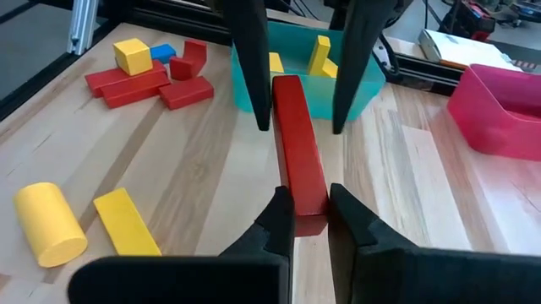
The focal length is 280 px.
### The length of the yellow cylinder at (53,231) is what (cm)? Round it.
7

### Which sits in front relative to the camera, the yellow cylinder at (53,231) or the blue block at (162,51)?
yellow cylinder

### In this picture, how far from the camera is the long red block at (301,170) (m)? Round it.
0.11

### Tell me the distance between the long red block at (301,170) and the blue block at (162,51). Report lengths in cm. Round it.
35

